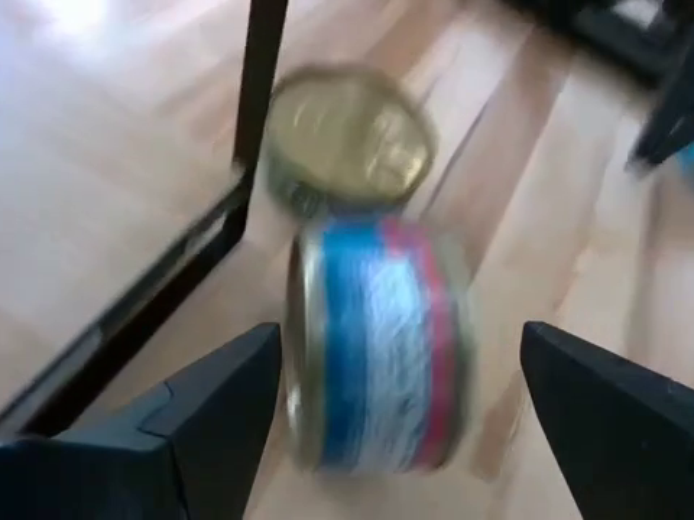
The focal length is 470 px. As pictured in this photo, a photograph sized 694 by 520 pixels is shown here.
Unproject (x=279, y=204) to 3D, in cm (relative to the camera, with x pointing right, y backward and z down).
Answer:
(-3.3, -23.1, -2.7)

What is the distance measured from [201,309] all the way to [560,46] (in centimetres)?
37.4

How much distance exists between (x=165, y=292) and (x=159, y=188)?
0.157 feet

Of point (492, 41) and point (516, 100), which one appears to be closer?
point (516, 100)

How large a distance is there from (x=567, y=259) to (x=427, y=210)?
0.291ft

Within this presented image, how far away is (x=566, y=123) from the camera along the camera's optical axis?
33.7 cm

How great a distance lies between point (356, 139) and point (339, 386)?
0.458 feet

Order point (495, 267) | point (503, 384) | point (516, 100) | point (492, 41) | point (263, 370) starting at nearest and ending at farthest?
point (263, 370) < point (503, 384) < point (495, 267) < point (516, 100) < point (492, 41)

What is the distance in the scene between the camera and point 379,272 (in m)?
0.134

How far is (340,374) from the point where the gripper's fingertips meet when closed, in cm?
2.4

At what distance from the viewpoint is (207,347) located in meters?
0.188

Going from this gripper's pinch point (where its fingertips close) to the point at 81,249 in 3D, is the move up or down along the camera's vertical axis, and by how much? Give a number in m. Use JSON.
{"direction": "up", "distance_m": 0.023}

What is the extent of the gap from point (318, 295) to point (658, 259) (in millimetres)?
260

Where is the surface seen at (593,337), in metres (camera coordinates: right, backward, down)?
(0.131, -0.243, 0.041)

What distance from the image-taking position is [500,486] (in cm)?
18.9

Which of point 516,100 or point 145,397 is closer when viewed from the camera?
point 145,397

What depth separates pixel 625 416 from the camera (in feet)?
0.226

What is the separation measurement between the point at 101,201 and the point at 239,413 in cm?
11.1

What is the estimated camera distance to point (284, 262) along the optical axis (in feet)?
0.712

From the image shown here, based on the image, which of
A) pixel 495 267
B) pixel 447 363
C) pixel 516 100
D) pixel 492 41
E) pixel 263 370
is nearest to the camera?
pixel 263 370

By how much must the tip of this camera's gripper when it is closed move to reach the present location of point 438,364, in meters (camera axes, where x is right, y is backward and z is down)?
(0.011, -0.016, 0.008)

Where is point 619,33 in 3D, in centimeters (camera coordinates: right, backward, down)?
(23.5, -39.3, -19.5)

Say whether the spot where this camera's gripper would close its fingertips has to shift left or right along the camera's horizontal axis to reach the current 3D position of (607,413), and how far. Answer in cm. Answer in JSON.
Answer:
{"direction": "right", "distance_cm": 2.7}

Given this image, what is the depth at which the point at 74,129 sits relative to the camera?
6.66 inches

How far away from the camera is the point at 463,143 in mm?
293

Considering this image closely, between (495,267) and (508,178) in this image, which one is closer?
(495,267)

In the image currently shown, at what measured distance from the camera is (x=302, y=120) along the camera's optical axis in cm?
22.4
